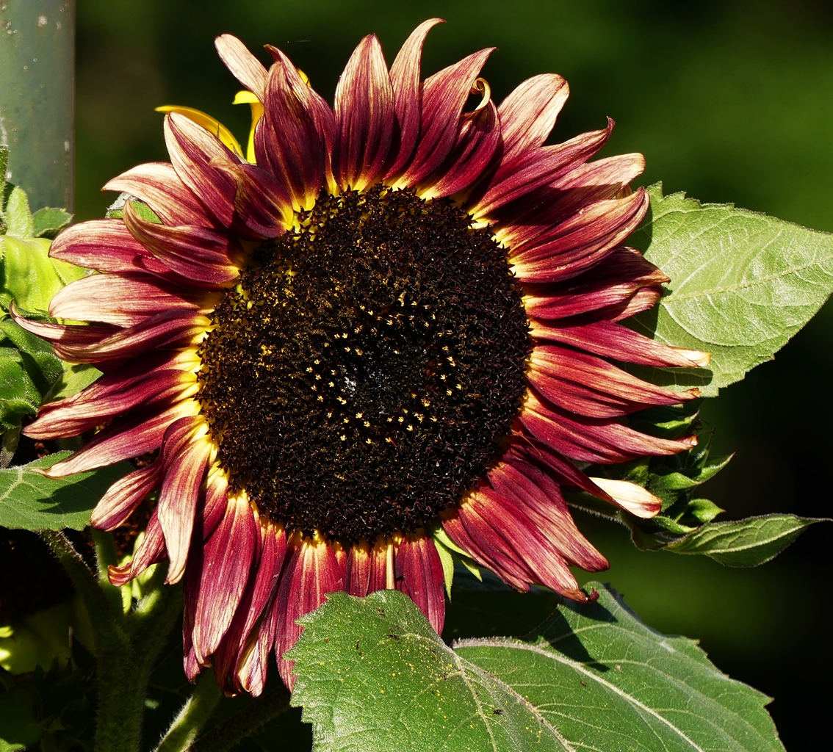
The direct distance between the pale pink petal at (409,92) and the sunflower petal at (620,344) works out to 8 centimeters.
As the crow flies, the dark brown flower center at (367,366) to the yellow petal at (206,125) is 7 centimeters.
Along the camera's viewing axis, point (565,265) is 40 centimeters out.
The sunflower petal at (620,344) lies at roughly 40 centimeters from the camera.
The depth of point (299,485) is 39 centimeters.
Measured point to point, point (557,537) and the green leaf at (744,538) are 5 centimeters apart.
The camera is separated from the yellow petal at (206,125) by 40 centimeters.
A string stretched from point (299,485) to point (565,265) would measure 8 centimeters.
